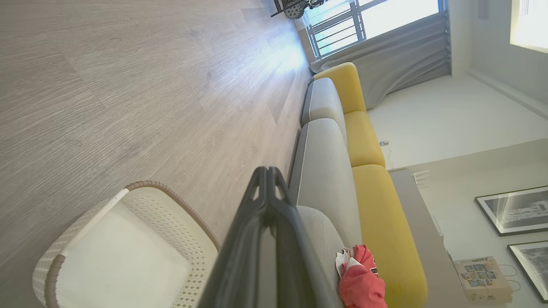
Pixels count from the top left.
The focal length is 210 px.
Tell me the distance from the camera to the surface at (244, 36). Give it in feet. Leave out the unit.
4.3

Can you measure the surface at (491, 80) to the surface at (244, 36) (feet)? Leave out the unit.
11.1

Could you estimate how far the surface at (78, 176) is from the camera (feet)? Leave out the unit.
1.3

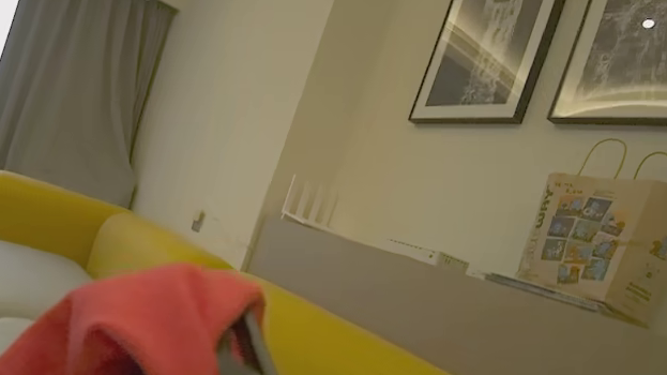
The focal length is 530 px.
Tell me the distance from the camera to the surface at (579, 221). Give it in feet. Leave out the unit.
4.3

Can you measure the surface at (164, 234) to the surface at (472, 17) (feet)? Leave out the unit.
4.4

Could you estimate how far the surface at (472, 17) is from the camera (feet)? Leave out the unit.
6.5

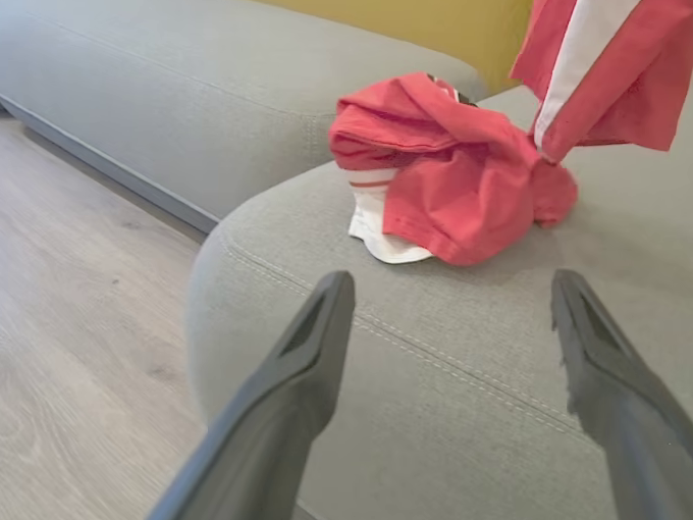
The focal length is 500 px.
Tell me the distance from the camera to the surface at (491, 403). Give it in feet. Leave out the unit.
1.0

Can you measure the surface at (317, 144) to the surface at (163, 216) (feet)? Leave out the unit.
1.7

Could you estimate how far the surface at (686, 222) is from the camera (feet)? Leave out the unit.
1.4

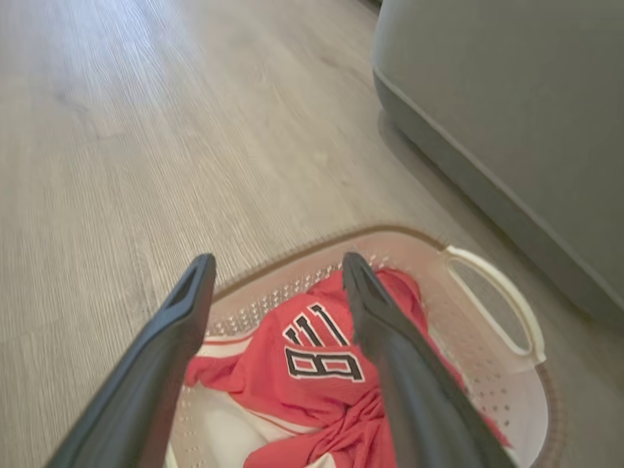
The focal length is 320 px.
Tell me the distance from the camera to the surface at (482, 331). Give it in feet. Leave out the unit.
1.0

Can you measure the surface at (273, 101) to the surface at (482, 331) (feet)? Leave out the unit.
1.8

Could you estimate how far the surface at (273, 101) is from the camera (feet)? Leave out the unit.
2.1

